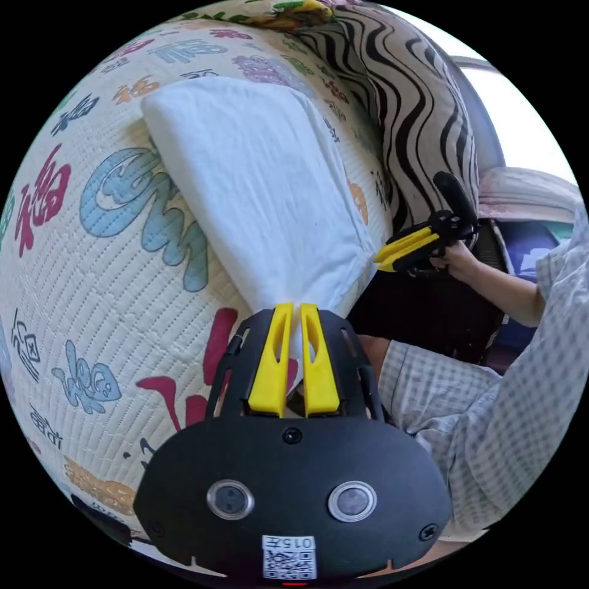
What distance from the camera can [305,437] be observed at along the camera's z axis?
0.04m

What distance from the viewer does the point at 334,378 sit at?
0.07 m

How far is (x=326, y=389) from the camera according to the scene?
6.6 cm

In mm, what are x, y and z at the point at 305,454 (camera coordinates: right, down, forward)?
(2, 47, 39)

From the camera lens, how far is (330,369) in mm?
74

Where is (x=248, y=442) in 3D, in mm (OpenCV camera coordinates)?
(-16, 45, 42)

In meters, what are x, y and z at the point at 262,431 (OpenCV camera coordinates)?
(-0.011, 0.043, 0.046)

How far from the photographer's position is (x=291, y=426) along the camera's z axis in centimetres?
4.8

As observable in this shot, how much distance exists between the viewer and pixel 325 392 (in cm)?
6.5

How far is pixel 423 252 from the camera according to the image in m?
0.18

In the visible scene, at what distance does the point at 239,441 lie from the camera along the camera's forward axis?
0.04 meters

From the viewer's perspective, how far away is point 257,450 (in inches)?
1.57
